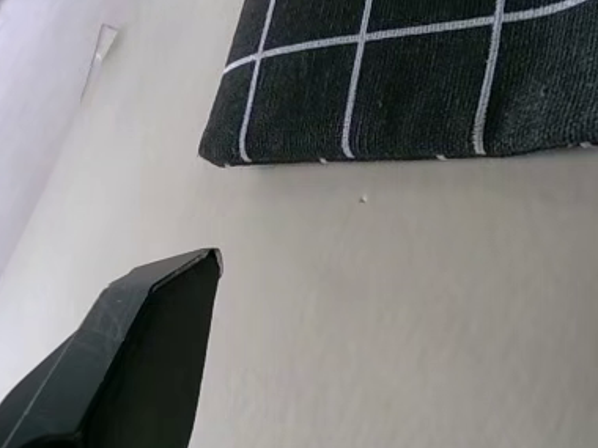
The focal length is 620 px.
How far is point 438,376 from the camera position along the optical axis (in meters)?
0.119

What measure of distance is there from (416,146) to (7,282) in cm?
18.8

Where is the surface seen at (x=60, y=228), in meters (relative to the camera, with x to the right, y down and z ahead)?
(-0.087, 0.002, 0.240)

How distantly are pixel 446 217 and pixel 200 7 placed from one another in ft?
0.435

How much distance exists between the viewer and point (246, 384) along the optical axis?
0.496ft

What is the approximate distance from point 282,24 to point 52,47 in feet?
0.560

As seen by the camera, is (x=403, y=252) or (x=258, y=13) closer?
(x=403, y=252)

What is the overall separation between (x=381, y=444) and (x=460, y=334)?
0.090 feet

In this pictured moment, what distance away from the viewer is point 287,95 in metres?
0.162

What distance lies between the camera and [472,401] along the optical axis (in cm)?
11.2

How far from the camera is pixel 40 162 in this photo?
0.884 ft

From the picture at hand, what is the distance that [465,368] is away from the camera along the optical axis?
0.116 m

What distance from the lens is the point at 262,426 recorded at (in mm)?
144

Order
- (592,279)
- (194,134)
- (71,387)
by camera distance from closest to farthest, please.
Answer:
(71,387), (592,279), (194,134)

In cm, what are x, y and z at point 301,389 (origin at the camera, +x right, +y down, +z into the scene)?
(0.1, 3.7, 14.0)

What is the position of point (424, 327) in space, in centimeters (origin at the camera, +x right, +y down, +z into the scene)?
(2.6, 2.1, 12.4)

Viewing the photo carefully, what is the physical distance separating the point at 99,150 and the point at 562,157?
0.174 meters

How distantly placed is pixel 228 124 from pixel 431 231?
71mm

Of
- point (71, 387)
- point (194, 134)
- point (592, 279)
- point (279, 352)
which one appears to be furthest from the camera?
point (194, 134)

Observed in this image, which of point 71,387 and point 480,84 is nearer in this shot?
point 71,387

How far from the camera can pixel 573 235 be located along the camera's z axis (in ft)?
0.356

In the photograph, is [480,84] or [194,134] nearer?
[480,84]

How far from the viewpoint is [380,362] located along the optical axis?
12.9cm
